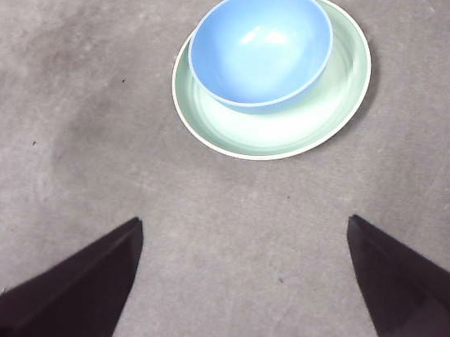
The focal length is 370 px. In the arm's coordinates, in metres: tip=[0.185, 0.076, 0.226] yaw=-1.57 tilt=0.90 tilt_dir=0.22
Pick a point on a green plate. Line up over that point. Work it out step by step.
Green plate: pixel (284, 133)
Going straight down, the gripper lands at: (309, 294)
Offset right in the image ≈ -0.012 m
Offset up in the image ≈ 0.145 m
Image right, in the arm's axes = (cos(yaw), sin(yaw)) = (cos(-1.57), sin(-1.57)) = (0.001, -1.000)
Image up, in the arm's axes = (-sin(yaw), cos(yaw)) = (1.000, 0.001)
Move = offset right · image right + offset up · image up = -0.012 · (0.001, -1.000) + 0.145 · (1.000, 0.001) = (0.145, 0.012) m
New position = tip + move = (0.185, 0.076) + (0.145, 0.012) = (0.330, 0.088) m
Distance to move = √(0.145² + 0.012²) = 0.145 m
Lined up already (within 0.02 m)? 0.145 ≥ 0.02, so no
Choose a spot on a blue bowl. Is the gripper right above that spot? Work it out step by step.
Blue bowl: pixel (260, 46)
Going straight down, the gripper lands at: (309, 294)
Offset right in the image ≈ -0.033 m
Offset up in the image ≈ 0.256 m
Image right, in the arm's axes = (cos(yaw), sin(yaw)) = (cos(-1.57), sin(-1.57)) = (0.001, -1.000)
Image up, in the arm's axes = (-sin(yaw), cos(yaw)) = (1.000, 0.001)
Move = offset right · image right + offset up · image up = -0.033 · (0.001, -1.000) + 0.256 · (1.000, 0.001) = (0.256, 0.033) m
New position = tip + move = (0.185, 0.076) + (0.256, 0.033) = (0.441, 0.109) m
Distance to move = √(0.256² + 0.033²) = 0.258 m
Lined up (within 0.02 m)? 0.258 ≥ 0.02, so no
